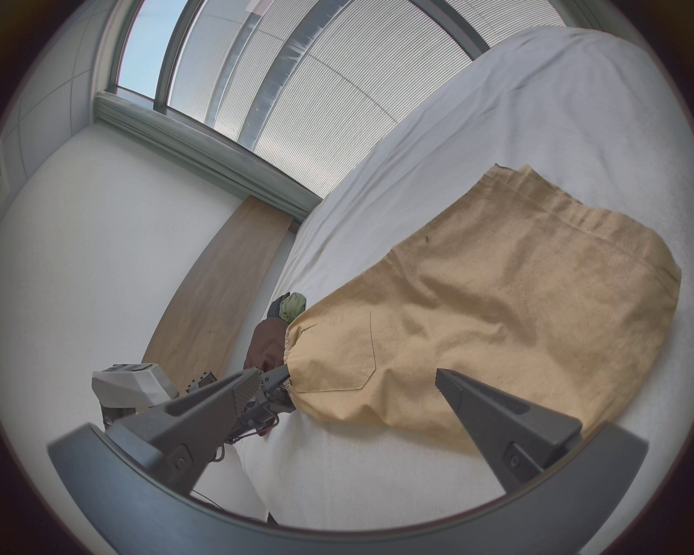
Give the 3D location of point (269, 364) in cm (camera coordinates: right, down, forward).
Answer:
(-20.2, 22.7, 44.5)

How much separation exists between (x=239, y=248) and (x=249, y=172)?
530 mm

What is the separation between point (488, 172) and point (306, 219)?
1254 mm

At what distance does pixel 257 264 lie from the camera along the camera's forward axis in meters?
1.089

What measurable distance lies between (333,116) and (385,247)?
1058 millimetres

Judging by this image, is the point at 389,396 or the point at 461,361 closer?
the point at 461,361

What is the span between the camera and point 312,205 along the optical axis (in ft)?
4.285

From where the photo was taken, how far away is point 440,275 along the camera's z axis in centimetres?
19.7

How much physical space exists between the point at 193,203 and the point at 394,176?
1.346 meters

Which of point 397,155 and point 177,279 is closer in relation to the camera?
point 397,155

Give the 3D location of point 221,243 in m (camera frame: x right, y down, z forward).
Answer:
(-0.762, -0.205, 0.999)

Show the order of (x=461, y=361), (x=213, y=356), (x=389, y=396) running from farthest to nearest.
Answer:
1. (x=213, y=356)
2. (x=389, y=396)
3. (x=461, y=361)

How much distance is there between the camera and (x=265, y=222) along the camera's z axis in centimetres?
124.6

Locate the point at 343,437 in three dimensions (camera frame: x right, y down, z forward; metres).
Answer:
(-0.004, 0.217, 0.207)

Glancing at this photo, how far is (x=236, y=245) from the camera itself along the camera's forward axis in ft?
3.470

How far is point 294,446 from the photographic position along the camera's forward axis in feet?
0.871

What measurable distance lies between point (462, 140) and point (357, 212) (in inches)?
13.28

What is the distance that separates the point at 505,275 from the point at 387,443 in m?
0.209

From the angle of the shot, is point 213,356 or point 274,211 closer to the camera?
point 213,356

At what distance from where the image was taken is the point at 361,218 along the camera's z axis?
19.58 inches

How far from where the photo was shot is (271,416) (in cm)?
25.5

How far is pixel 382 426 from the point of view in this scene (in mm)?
175

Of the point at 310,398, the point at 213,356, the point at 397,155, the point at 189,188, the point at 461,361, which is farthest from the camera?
the point at 189,188
